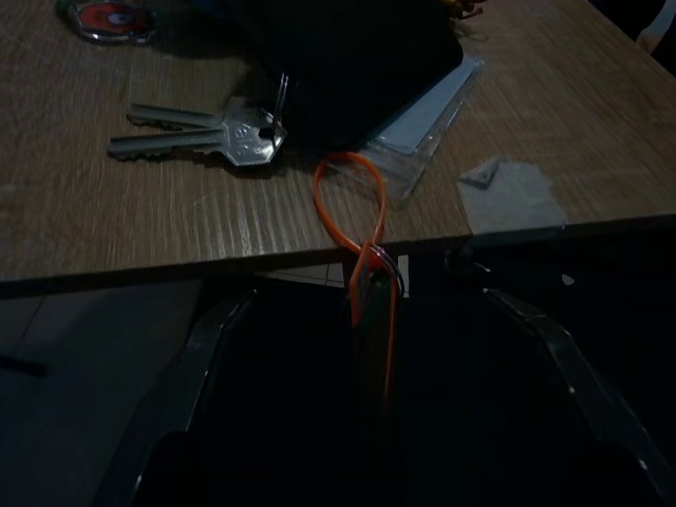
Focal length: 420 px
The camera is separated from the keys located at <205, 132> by 14.6cm.
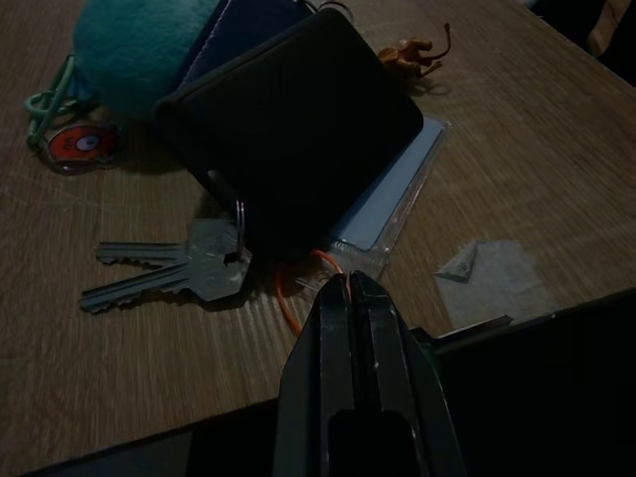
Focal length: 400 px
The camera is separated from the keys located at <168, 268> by 13.7cm.
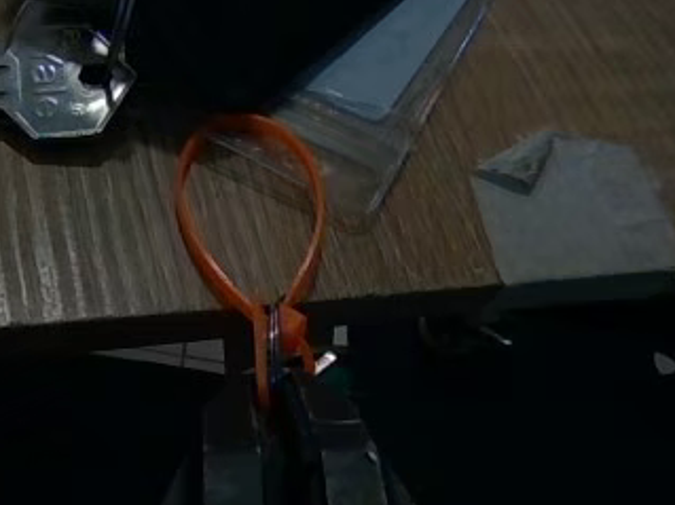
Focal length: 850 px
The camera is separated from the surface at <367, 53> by 17.4cm.
